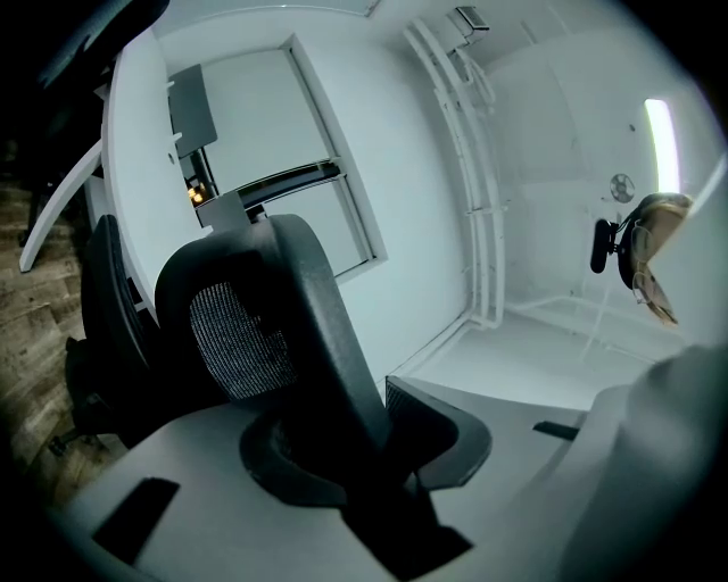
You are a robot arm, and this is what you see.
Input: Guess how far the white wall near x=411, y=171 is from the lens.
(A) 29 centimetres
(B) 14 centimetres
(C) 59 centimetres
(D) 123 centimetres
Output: (D) 123 centimetres
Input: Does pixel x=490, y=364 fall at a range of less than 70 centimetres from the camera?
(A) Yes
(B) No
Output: (B) No
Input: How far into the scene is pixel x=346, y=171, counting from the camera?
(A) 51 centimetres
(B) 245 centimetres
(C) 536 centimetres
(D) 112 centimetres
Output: (D) 112 centimetres
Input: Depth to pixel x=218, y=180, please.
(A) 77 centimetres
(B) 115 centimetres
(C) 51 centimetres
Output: (A) 77 centimetres
